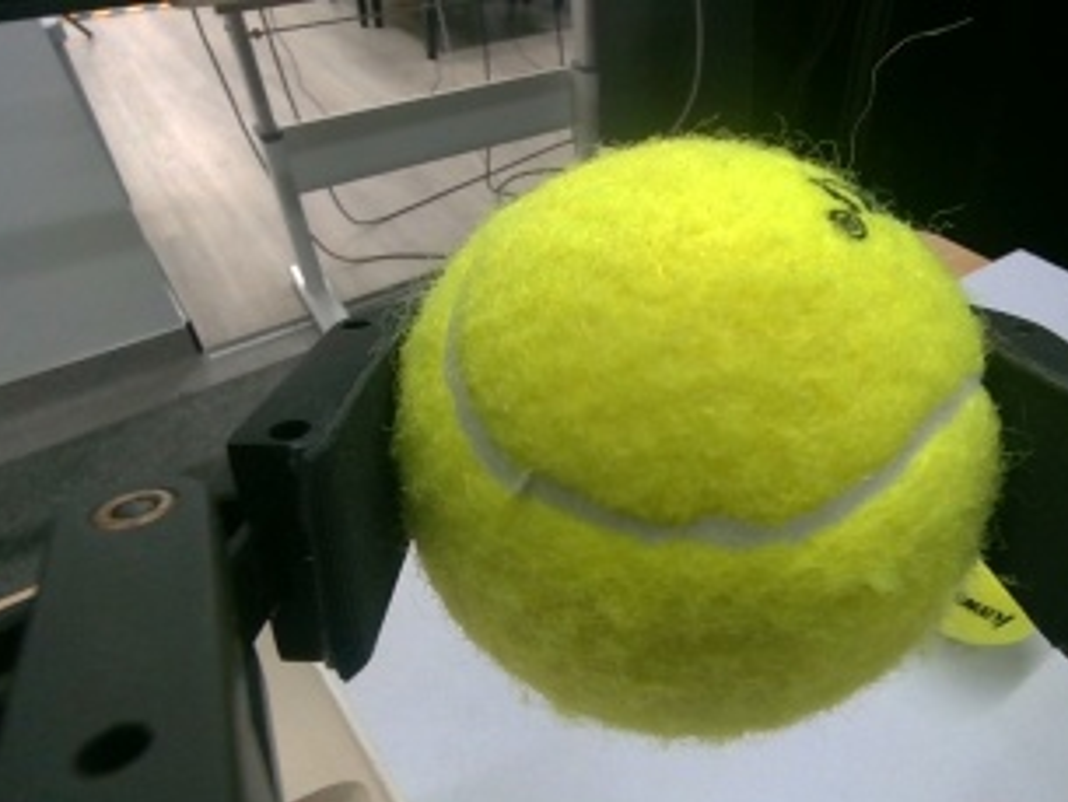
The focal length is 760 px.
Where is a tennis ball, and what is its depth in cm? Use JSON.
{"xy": [695, 436], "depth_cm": 7.4}
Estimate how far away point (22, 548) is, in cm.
125.8
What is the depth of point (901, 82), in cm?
144.3
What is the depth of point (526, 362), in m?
0.078
